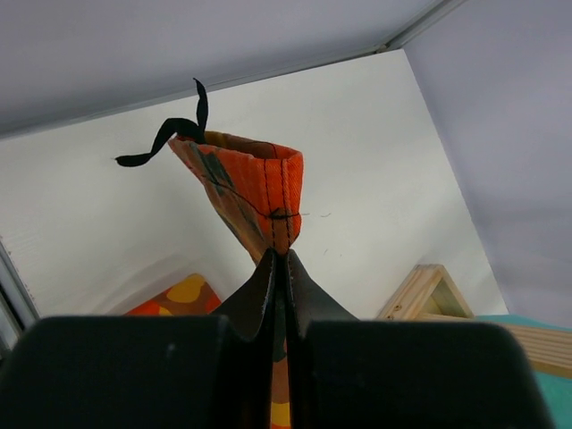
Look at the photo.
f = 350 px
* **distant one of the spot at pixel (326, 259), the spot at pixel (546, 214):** spot at pixel (546, 214)
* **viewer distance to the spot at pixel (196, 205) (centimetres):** 42.6
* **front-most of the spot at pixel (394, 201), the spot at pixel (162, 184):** spot at pixel (162, 184)
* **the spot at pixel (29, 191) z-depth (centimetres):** 34.4
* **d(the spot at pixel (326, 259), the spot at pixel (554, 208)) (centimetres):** 42.4
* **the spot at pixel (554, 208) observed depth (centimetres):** 60.2
